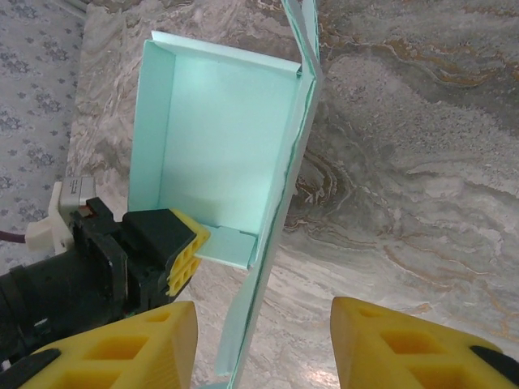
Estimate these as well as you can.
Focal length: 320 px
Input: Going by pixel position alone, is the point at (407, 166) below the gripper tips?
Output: No.
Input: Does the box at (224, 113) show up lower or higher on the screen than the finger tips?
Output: The box at (224, 113) is higher in the photo.
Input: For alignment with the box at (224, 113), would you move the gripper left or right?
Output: The answer is left.
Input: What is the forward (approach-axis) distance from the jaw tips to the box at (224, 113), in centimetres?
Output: Around 18.4 centimetres to go.
